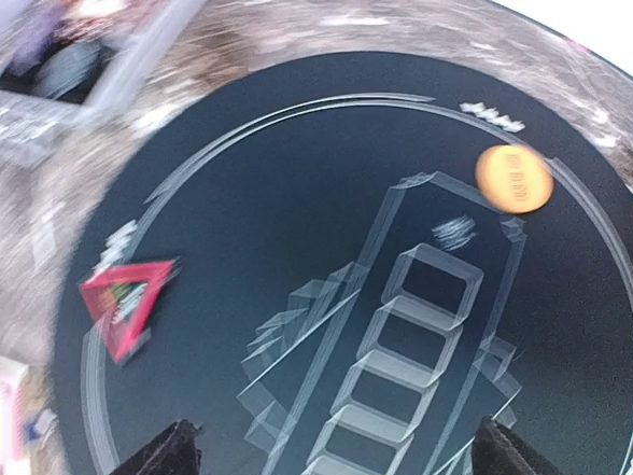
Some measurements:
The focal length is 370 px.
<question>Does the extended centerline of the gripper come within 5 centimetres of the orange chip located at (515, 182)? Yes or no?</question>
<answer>no</answer>
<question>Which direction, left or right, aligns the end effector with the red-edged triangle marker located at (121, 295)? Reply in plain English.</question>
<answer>Measured against the claw, the red-edged triangle marker located at (121, 295) lies left.</answer>
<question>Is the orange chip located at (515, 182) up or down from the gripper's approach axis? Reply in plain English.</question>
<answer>To aim directly at the orange chip located at (515, 182), the end effector must shift, in its own frame, up.</answer>
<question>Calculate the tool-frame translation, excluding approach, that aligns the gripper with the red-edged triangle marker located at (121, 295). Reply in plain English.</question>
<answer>To line the gripper up with the red-edged triangle marker located at (121, 295) in its own frame, it should move 139 millimetres left and 25 millimetres down.</answer>
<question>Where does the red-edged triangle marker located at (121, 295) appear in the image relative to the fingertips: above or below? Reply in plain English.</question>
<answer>In the image, the red-edged triangle marker located at (121, 295) is above the fingertips.</answer>
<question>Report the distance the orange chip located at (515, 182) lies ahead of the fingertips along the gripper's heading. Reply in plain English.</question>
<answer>The approach-axis offset between the TCP and the orange chip located at (515, 182) is 164 millimetres.</answer>
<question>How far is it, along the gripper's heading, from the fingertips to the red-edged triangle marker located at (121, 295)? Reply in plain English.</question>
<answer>Ignoring sideways offset, the red-edged triangle marker located at (121, 295) is ahead of the fingertips along the gripper's axis by 118 millimetres.</answer>
